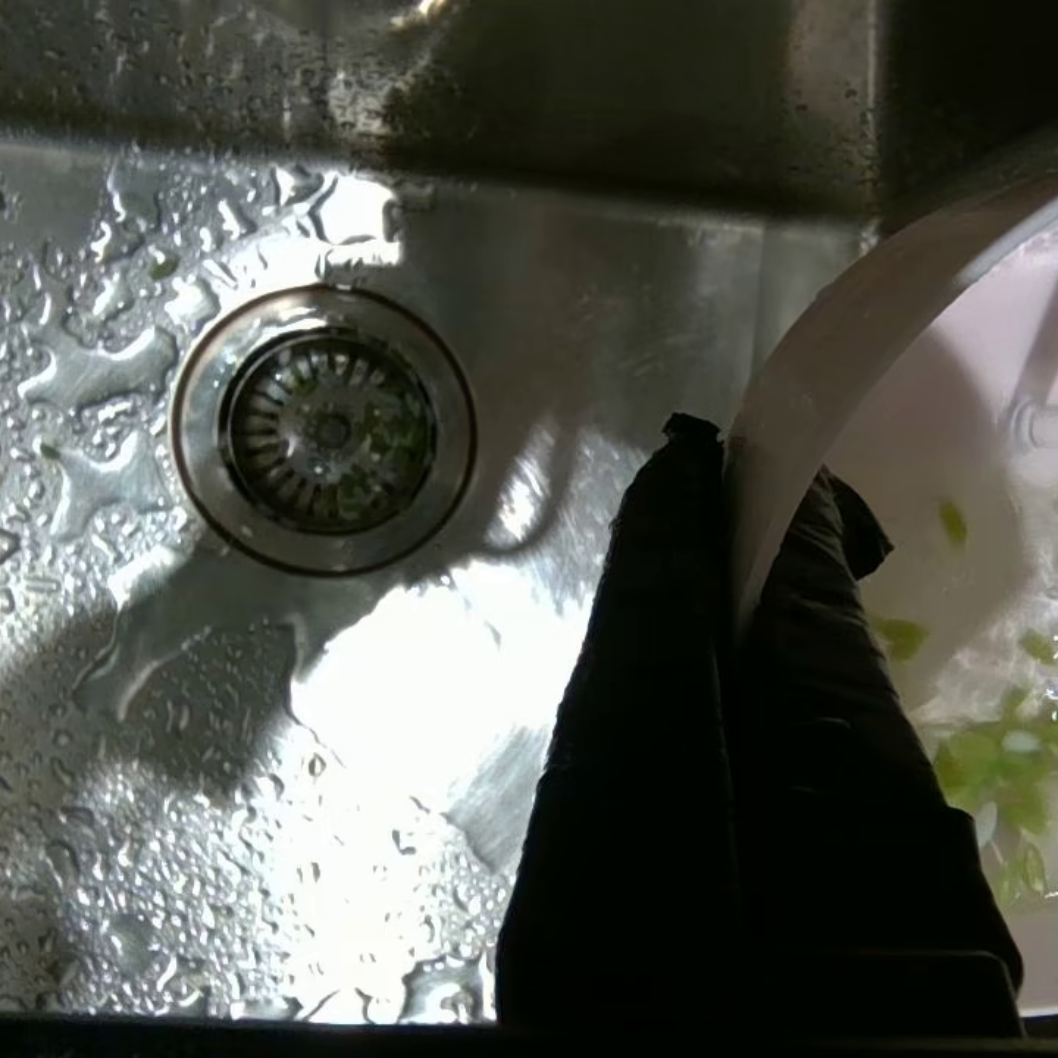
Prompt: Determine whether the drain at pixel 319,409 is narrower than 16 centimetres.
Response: Yes.

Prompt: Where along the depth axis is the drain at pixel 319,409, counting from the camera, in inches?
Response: Depth: 15.3 inches.

